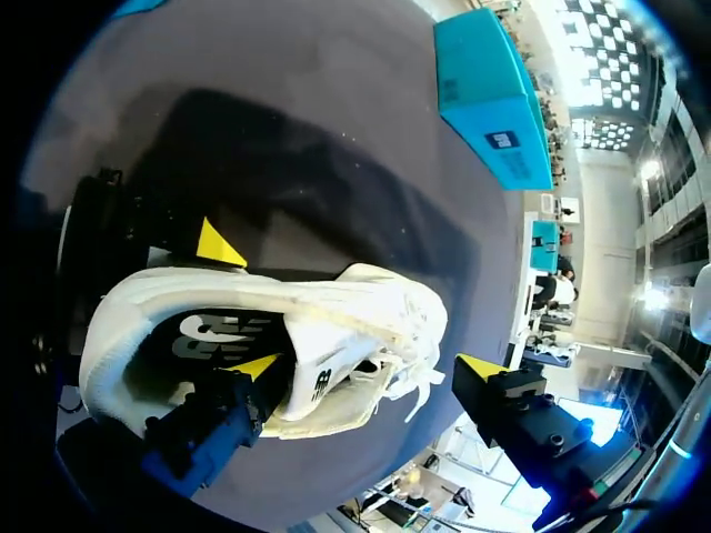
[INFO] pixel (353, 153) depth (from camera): 8in
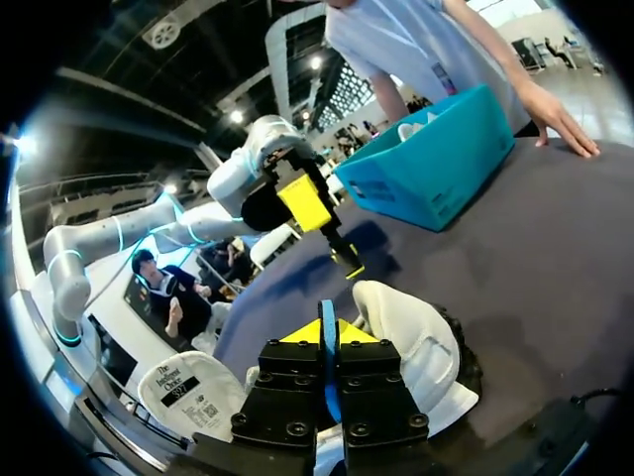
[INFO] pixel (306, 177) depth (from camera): 6in
